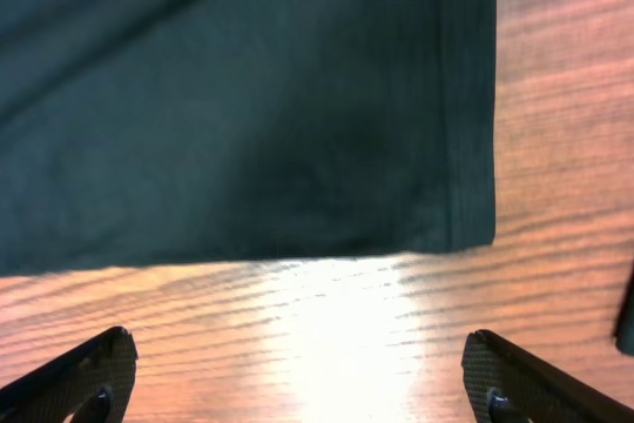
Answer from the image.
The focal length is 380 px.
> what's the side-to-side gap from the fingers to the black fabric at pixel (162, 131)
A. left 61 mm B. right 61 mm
A.
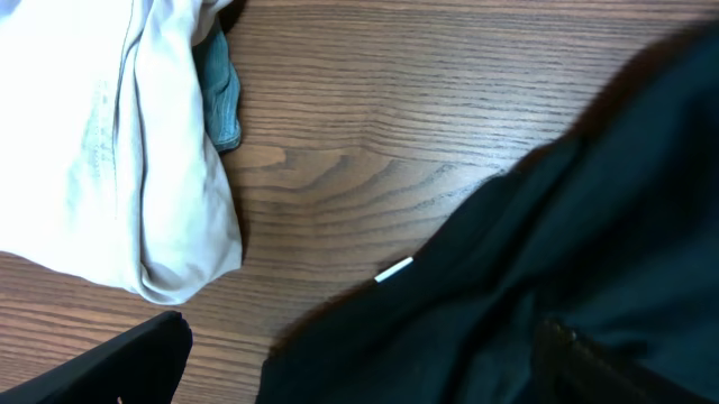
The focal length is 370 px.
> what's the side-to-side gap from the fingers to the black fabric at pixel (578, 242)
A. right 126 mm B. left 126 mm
A.
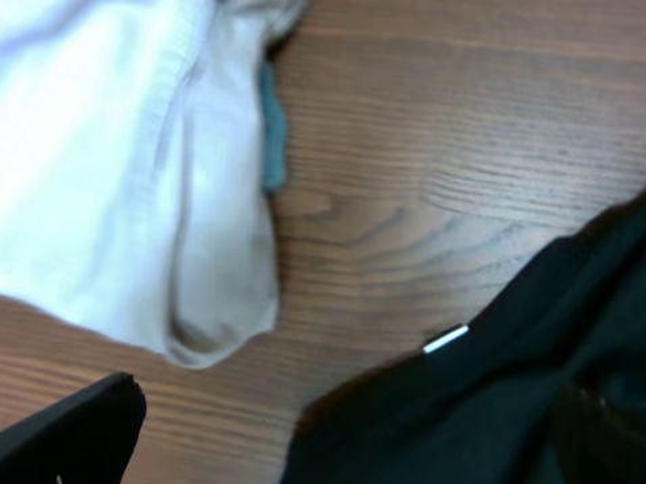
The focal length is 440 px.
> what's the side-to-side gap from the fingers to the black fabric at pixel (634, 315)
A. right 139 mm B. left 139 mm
A.
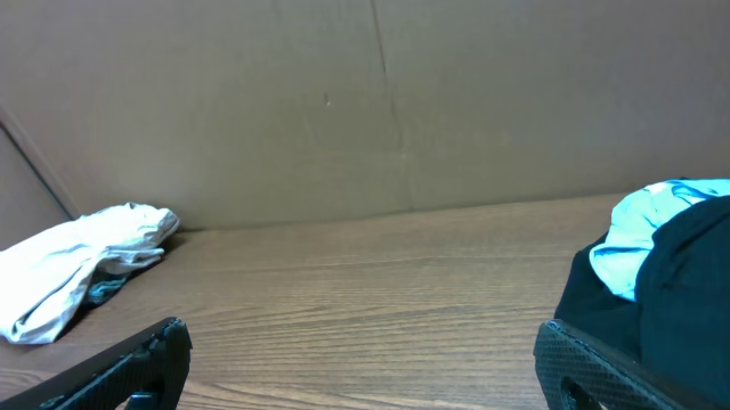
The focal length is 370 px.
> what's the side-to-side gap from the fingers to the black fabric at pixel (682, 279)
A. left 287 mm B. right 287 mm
B.
